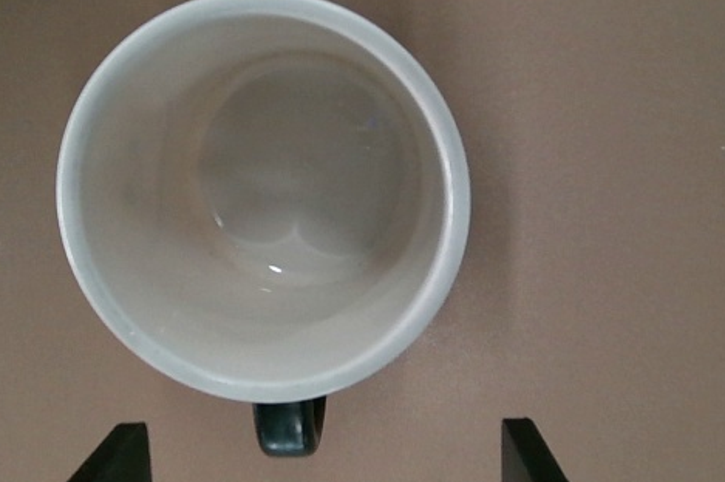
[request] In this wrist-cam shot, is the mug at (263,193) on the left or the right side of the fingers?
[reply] left
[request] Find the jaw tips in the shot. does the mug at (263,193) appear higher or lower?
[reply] higher
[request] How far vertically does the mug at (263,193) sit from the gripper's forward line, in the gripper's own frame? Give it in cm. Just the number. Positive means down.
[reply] -5.9
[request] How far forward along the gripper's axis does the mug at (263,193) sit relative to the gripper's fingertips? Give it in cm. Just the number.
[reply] 6.4
